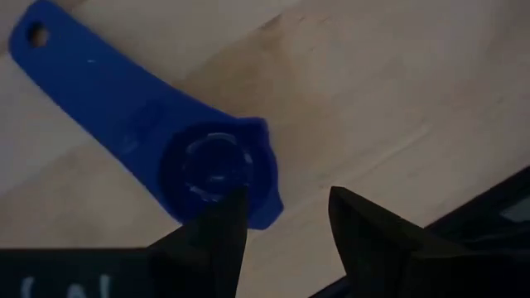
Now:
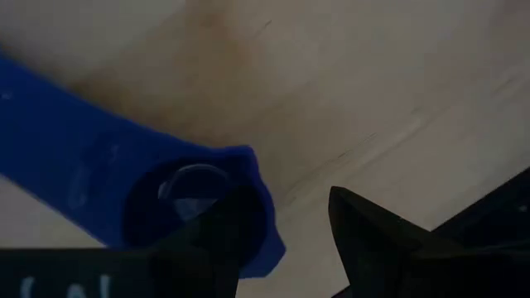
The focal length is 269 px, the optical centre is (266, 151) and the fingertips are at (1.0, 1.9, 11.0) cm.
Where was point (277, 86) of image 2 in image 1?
[309, 96]
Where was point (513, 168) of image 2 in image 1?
[499, 175]
